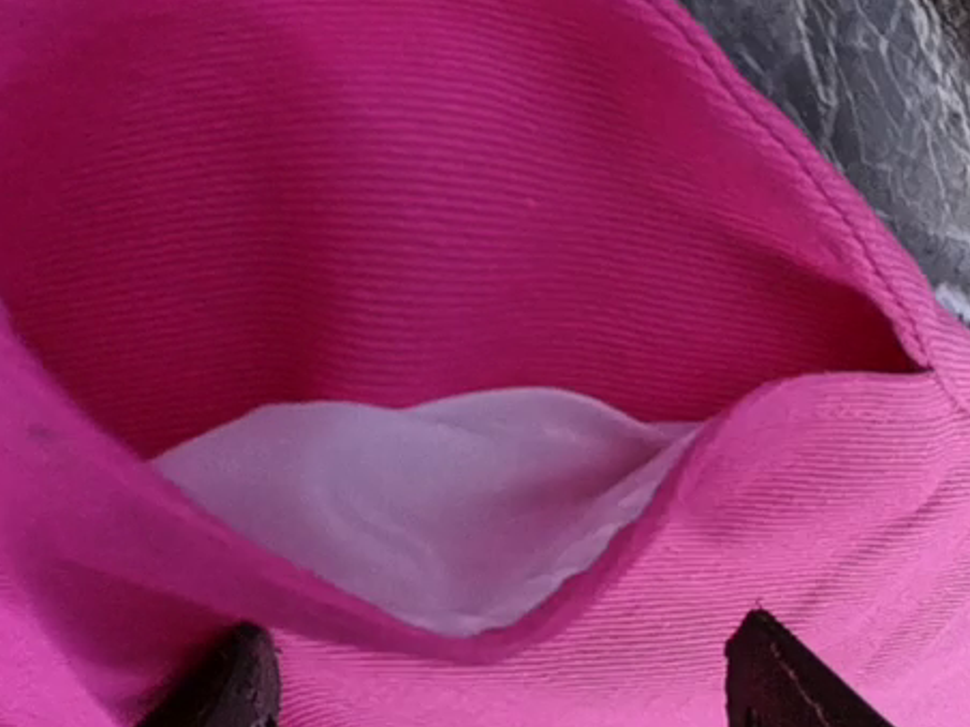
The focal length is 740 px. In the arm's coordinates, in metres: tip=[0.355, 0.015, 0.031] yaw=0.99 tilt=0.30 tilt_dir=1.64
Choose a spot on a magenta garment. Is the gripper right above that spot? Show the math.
Magenta garment: pixel (232, 99)
Spot straight below the gripper: (496, 635)
Offset right in the picture ~ -0.029 m
Offset up in the picture ~ 0.075 m
Picture right, in the arm's axes = (cos(yaw), sin(yaw)) = (cos(0.99), sin(0.99)) = (0.549, 0.836)
Picture up, in the arm's axes = (-sin(yaw), cos(yaw)) = (-0.836, 0.549)
Move = offset right * picture right + offset up * picture up = -0.029 * (0.549, 0.836) + 0.075 * (-0.836, 0.549) = (-0.079, 0.017) m
New position = tip + move = (0.355, 0.015) + (-0.079, 0.017) = (0.276, 0.032) m
Distance to move = sqrt((-0.079)**2 + 0.017**2) = 0.081 m
Lined up (within 0.02 m)? 0.081 >= 0.02, so no
